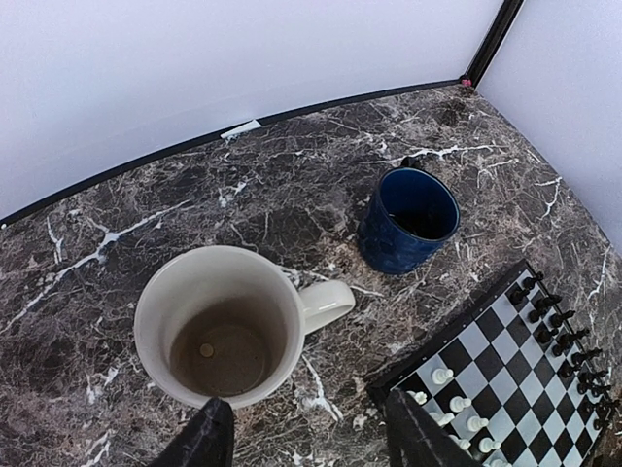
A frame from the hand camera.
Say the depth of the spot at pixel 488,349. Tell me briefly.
The spot at pixel 488,349 sits 30.8 centimeters from the camera.
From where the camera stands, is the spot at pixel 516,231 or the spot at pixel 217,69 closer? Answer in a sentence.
Looking at the spot at pixel 516,231 and the spot at pixel 217,69, what sits nearer the lens is the spot at pixel 217,69.
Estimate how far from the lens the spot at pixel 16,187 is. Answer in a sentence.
The distance from the camera to the spot at pixel 16,187 is 30.7 centimeters.
